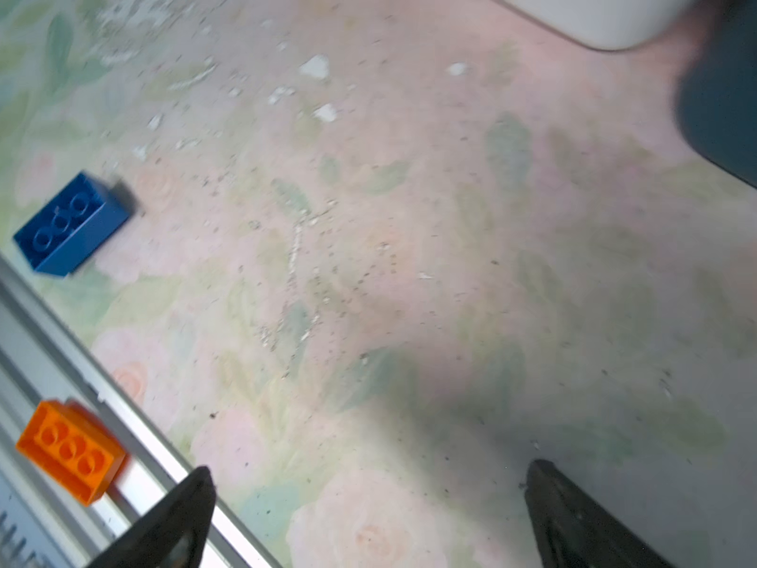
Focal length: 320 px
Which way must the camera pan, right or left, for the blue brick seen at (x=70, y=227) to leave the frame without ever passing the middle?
Right

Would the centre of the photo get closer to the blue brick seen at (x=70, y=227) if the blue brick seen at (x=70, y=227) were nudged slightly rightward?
Yes

